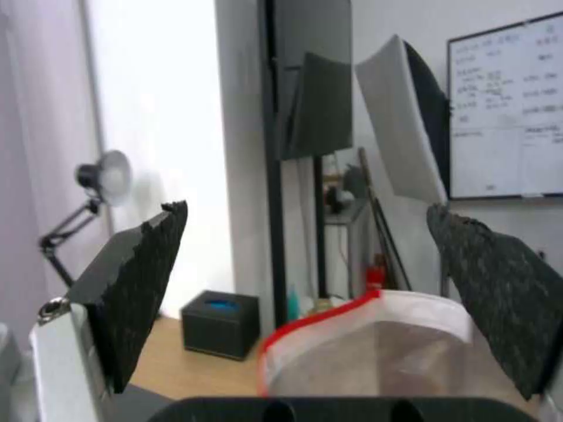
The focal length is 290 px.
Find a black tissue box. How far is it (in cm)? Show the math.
Position in the image: (220, 321)
Edges: (182, 320), (259, 329)
Size in pixels = √((259 − 182)² + (329 − 320)²) = 78 px
Physical size ≈ 22.3 cm
Distance = focal length × physical size / size in pixels = 290 × 22.3 / 78 = 82.9 cm
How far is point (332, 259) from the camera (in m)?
1.946
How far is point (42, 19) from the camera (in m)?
1.035
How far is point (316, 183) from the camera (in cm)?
143.7
